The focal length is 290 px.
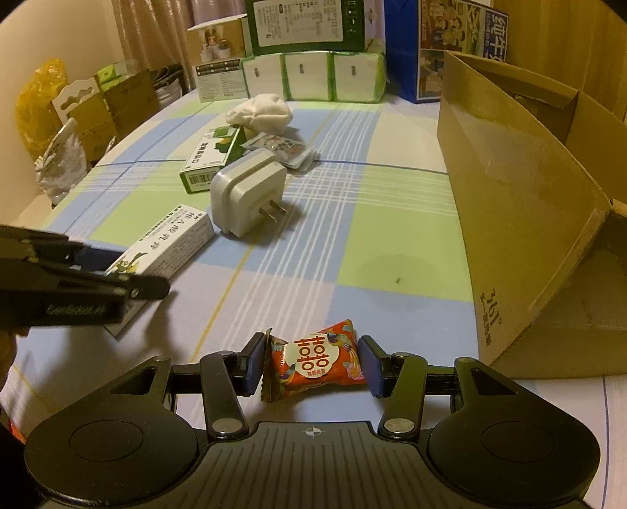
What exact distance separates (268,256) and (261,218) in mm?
39

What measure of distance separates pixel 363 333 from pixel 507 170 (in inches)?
5.12

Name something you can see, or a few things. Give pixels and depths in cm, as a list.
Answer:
- red wedding candy [317, 362]: 13.1 cm
- open cardboard box [520, 219]: 11.5 cm
- ointment box [169, 246]: 20.6 cm

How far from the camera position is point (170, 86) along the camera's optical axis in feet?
3.87

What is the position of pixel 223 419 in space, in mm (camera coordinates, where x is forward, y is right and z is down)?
(60, -21, 34)

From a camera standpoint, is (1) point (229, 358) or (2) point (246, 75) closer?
(1) point (229, 358)

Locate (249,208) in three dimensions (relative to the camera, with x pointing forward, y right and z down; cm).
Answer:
(21.9, -4.9, -4.8)

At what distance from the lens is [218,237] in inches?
9.75

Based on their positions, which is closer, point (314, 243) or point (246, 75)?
point (314, 243)

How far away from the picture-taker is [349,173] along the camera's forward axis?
301 millimetres

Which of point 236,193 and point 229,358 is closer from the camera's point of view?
point 229,358

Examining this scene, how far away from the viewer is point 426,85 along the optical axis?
0.41m

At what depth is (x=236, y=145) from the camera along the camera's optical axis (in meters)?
0.32

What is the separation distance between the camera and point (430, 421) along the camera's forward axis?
0.13m

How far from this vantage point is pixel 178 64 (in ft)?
3.99

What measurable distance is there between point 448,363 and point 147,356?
19.7 cm

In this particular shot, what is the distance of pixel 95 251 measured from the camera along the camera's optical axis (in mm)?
199

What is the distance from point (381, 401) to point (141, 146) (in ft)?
1.76
